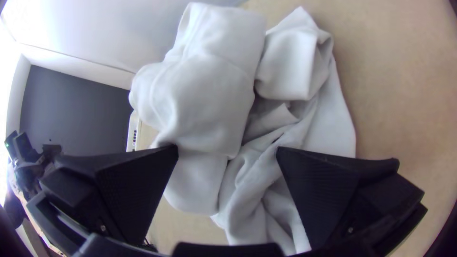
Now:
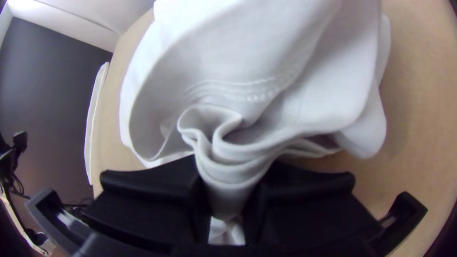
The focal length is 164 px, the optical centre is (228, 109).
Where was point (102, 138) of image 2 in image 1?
hidden
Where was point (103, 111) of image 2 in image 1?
hidden
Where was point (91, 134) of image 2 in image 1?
hidden
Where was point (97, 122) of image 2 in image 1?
hidden
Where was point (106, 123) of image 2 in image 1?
hidden
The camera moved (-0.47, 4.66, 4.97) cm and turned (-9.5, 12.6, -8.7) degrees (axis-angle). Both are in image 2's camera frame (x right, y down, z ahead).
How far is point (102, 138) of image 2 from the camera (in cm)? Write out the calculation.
Same point in image 1: hidden, so can't triangulate
Depth: about 32.2 cm
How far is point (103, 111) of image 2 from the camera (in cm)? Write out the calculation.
Same point in image 1: hidden, so can't triangulate
Depth: about 34.3 cm
